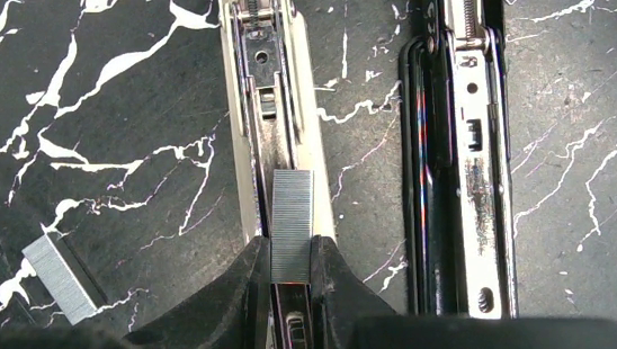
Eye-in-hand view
Any idea how far the point at (127,313) is from the point at (30,182)?
Options: 0.018 m | 0.034 m | 0.065 m | 0.009 m
0.065 m

Looking at this photo, what's the depth of the point at (197,152)?
Options: 2.006 m | 0.919 m | 0.422 m | 0.193 m
0.193 m

what depth is the point at (358,126) at
Options: 0.104 m | 0.191 m
0.191 m

Guess how far the point at (166,16) is from the lens.
Options: 0.193 m | 0.094 m
0.193 m

Q: distance between the point at (393,70) and the point at (358,126)?
Options: 0.012 m | 0.005 m | 0.026 m | 0.056 m
0.026 m

Which is nearer to us in this shot, the point at (486,253) or the point at (393,70)?
Options: the point at (393,70) | the point at (486,253)
the point at (486,253)

